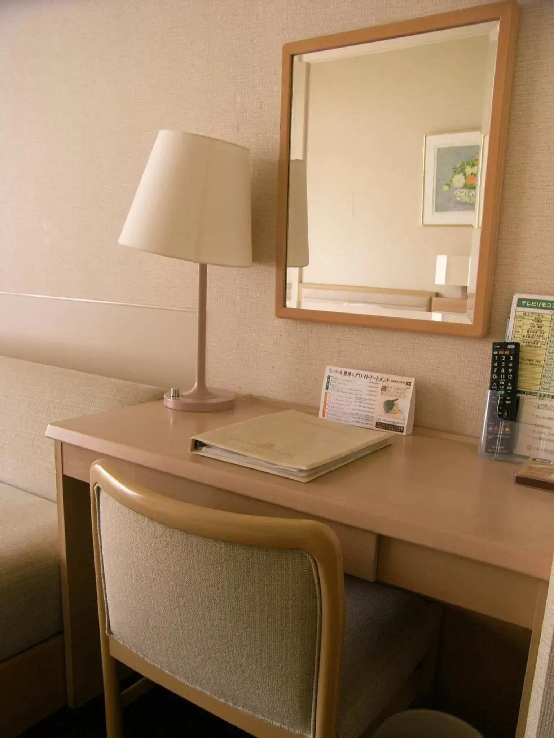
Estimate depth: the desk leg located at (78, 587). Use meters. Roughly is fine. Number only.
1.8
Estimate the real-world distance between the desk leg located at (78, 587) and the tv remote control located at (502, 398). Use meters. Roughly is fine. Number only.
0.9
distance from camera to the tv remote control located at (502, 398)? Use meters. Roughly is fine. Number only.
1.6
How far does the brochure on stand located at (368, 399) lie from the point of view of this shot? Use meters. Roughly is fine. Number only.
1.7
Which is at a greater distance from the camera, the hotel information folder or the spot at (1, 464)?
spot at (1, 464)
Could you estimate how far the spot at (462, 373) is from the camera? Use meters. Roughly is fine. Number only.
1.7
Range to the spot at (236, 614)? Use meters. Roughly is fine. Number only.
1.3
